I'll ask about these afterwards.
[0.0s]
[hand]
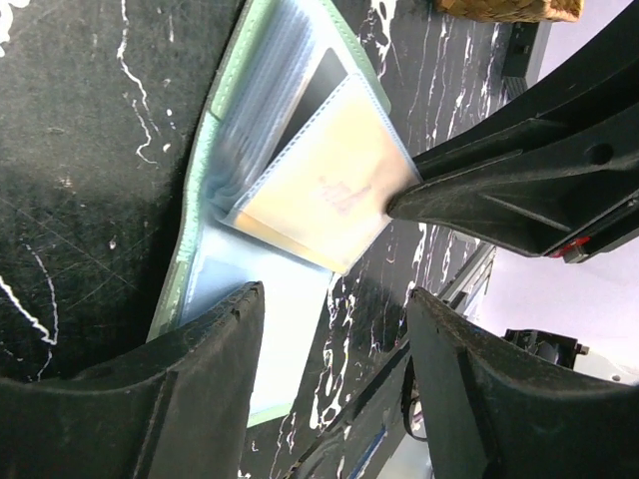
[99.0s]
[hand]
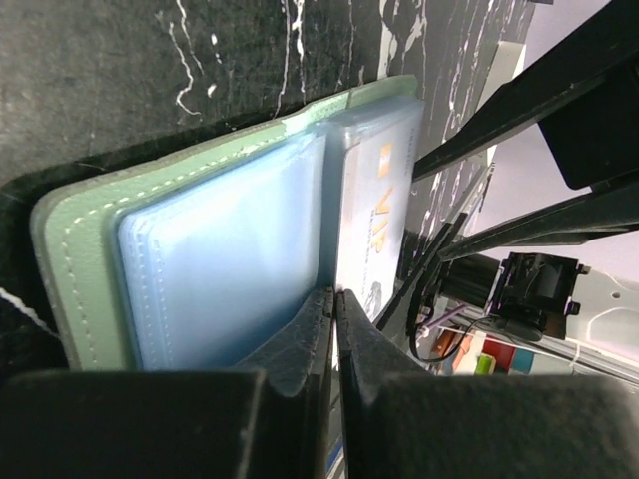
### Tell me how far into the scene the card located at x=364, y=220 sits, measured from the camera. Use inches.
5.9 inches

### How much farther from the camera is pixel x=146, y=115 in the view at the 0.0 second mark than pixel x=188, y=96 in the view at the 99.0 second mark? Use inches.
1.2 inches

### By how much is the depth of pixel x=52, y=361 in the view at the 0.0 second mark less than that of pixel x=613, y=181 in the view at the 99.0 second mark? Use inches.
2.3 inches

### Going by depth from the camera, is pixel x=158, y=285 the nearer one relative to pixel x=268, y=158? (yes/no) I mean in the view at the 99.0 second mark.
Yes

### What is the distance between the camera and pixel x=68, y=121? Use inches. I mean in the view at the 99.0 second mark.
2.5 inches

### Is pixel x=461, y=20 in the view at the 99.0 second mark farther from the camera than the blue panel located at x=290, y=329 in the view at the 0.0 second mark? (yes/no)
Yes

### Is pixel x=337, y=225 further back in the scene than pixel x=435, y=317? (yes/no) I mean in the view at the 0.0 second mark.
Yes

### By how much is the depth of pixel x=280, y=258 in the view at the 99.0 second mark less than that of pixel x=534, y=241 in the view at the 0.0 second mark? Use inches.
3.1 inches

